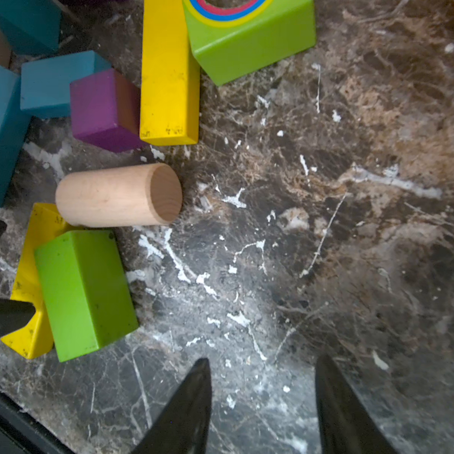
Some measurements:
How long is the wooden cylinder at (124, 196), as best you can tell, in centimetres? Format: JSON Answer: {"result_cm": 6.6}
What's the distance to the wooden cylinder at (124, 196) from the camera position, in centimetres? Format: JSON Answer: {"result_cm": 12.7}
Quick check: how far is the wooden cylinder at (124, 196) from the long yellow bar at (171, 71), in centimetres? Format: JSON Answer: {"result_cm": 6.8}
